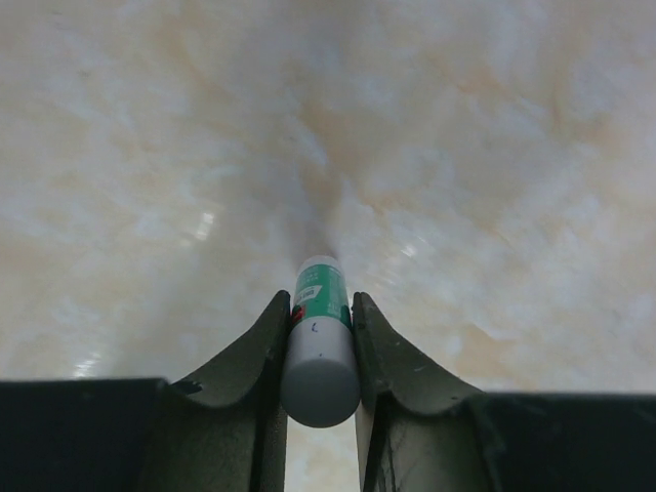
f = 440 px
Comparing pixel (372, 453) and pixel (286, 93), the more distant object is pixel (286, 93).
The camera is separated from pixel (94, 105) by sixteen centimetres.
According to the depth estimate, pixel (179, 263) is eighteen centimetres from the camera.
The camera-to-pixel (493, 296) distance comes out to twenty centimetres.
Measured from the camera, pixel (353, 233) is eighteen centimetres away.
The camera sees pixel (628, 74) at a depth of seventeen centimetres.
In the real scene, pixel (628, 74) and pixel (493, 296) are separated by ten centimetres, point to point.
